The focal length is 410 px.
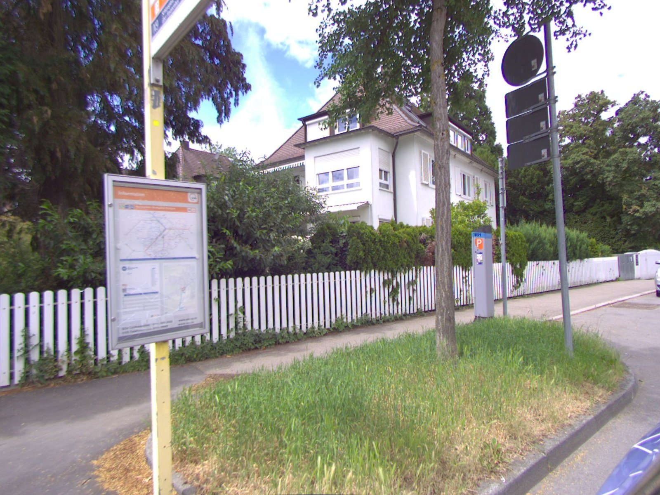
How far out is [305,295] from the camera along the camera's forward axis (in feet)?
23.9

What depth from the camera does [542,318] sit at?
882cm

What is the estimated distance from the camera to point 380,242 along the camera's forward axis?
8696mm

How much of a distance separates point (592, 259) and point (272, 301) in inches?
603

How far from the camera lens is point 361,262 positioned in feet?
27.5

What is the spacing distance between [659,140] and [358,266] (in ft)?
83.1

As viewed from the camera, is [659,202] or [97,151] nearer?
[97,151]

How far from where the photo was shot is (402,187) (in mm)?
18183

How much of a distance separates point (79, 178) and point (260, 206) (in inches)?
118

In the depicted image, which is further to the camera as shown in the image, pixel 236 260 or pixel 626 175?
pixel 626 175

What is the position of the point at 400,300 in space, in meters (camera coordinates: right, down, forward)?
(1.54, 1.11, 9.01)

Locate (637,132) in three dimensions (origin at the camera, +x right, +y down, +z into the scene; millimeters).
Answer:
(19132, -6881, 25998)

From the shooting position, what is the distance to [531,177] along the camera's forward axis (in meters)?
27.8

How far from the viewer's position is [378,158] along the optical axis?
1739 centimetres

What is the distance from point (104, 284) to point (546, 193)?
29361 mm

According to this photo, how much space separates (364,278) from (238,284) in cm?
282

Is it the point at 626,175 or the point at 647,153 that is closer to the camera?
the point at 647,153

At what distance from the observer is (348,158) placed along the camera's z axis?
1772 cm

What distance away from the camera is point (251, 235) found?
675 centimetres

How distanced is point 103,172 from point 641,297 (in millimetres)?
14892

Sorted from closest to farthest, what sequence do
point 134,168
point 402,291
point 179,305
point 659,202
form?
point 179,305 → point 134,168 → point 402,291 → point 659,202

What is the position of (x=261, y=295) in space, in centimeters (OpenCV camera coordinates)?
(-114, 77, 674)

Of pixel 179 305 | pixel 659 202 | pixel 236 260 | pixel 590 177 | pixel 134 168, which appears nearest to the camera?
pixel 236 260
